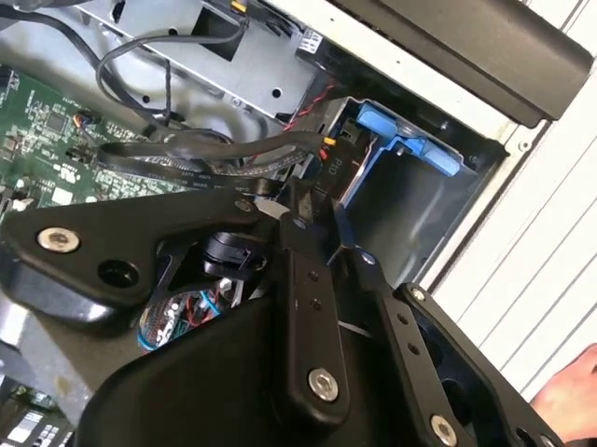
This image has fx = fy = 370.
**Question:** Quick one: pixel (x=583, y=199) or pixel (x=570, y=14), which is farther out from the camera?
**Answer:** pixel (x=583, y=199)

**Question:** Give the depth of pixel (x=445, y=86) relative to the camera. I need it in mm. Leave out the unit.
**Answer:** 137

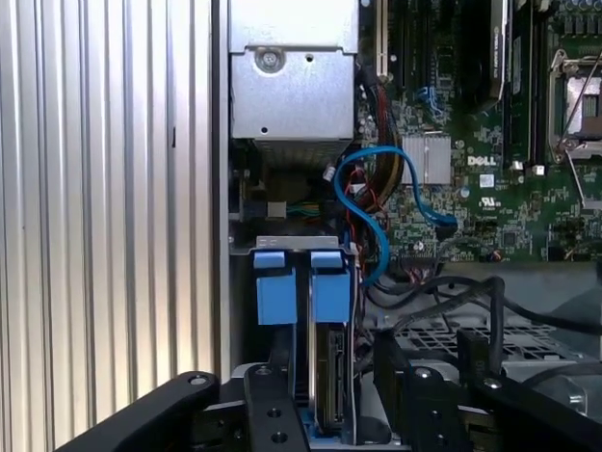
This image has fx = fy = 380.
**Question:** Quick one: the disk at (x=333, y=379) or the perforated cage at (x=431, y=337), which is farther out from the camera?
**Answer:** perforated cage

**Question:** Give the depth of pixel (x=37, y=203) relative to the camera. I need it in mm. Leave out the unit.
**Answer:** 345

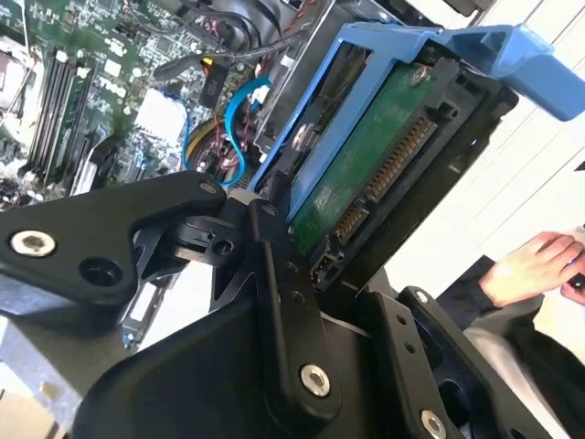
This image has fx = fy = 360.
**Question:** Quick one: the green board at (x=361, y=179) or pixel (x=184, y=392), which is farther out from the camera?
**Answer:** green board at (x=361, y=179)

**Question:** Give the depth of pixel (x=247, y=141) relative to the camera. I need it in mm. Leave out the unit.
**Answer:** 331

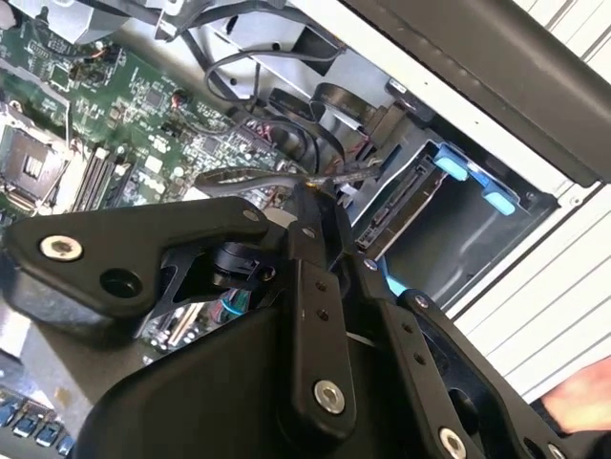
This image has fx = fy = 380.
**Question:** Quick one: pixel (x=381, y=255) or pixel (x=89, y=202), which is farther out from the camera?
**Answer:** pixel (x=89, y=202)

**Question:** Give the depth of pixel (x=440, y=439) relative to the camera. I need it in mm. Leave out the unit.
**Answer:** 67

